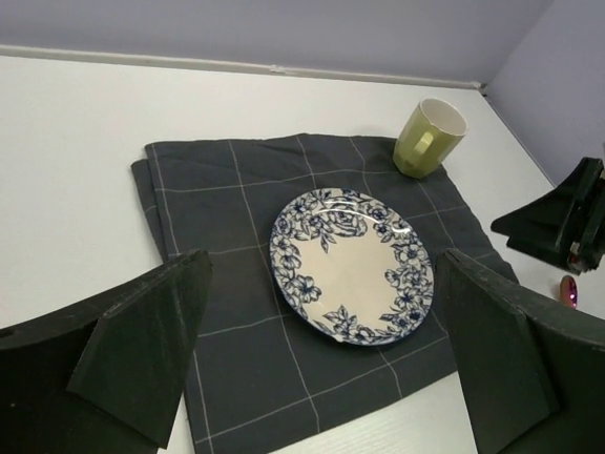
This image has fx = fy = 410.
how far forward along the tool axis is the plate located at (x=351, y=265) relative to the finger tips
7.2 in

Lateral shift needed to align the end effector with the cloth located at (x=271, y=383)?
left by 2.3 in

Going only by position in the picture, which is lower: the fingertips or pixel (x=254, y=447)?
pixel (x=254, y=447)

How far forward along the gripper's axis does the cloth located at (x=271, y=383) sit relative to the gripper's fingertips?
1.4 in

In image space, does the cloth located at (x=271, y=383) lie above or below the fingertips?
below

